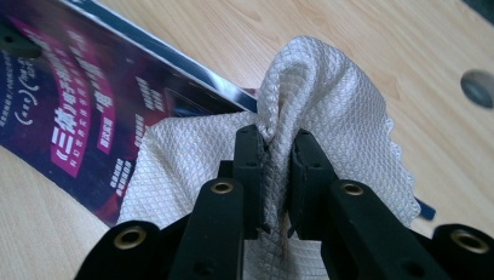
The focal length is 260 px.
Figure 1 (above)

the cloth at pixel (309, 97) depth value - 10.1 centimeters.
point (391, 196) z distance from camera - 11.8 centimeters.
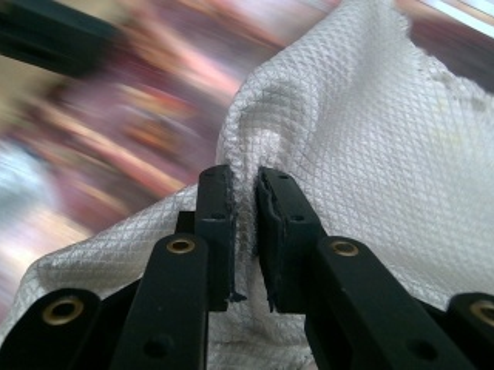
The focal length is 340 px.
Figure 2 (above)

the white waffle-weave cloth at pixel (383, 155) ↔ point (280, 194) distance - 4.4 centimeters.
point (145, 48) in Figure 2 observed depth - 13.9 centimeters.
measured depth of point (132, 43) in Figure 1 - 11.3 centimeters.
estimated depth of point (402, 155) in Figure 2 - 10.6 centimeters.
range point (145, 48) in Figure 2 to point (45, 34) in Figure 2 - 4.2 centimeters.
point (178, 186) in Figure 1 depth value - 12.7 centimeters.
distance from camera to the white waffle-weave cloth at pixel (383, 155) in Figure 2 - 10.6 centimeters.
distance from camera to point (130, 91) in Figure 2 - 13.3 centimeters.
